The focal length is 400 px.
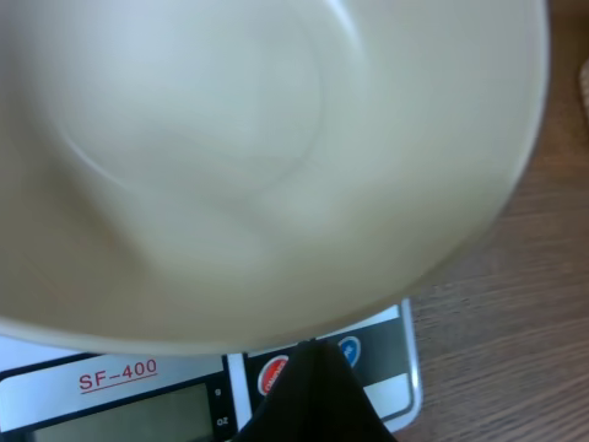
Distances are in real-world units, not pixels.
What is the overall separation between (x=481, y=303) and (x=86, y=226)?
0.184 meters

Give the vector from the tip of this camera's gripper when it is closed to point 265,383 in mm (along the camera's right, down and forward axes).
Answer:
(-16, 25, 50)

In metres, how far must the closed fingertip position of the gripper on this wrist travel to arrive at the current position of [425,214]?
0.044

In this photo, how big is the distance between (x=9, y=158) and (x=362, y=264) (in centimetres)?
9.1

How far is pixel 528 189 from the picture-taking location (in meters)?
0.226

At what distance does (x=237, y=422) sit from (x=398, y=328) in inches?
2.84

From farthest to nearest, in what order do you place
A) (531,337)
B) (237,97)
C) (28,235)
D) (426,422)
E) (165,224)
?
(531,337) → (426,422) → (237,97) → (165,224) → (28,235)

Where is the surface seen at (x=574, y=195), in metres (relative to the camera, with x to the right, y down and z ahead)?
(0.177, -0.016, 0.238)

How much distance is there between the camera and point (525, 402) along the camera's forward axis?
0.199 m

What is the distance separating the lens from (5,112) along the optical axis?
0.358 ft

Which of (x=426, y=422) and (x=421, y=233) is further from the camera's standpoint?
(x=426, y=422)

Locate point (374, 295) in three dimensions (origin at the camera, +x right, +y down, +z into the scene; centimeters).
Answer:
(1.6, 1.4, 7.6)

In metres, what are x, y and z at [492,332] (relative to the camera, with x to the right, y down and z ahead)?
(0.104, 0.058, 0.200)

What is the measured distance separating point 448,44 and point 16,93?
12.5cm

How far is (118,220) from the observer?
0.371ft

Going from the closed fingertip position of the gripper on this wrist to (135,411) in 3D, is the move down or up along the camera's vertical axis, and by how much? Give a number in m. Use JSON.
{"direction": "down", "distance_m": 0.027}

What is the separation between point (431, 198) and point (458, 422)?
0.140 meters

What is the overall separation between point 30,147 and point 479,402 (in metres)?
0.211

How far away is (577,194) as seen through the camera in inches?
9.40

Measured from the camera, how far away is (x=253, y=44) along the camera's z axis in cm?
14.5

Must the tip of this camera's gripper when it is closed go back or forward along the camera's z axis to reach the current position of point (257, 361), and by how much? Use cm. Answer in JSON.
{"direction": "forward", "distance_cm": 4.9}

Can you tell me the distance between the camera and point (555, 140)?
241 millimetres

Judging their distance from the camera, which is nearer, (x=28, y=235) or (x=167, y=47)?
(x=28, y=235)

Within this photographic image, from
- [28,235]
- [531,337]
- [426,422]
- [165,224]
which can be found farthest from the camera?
[531,337]

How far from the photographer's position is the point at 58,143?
11.6 centimetres

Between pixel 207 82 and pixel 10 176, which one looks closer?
pixel 10 176

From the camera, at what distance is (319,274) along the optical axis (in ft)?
0.313
